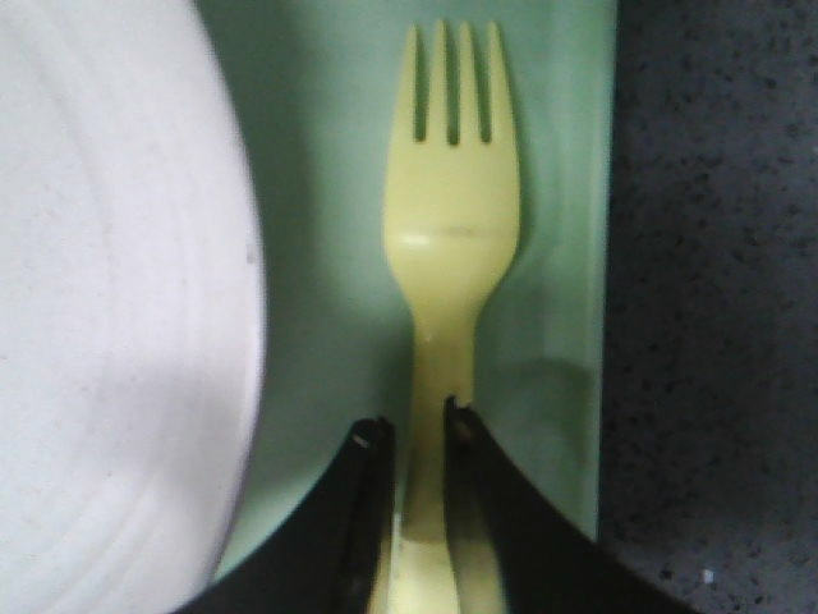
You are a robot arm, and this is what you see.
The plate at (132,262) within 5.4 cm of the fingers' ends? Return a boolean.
False

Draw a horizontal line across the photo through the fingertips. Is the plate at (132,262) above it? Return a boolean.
True

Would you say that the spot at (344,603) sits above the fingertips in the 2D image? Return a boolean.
False

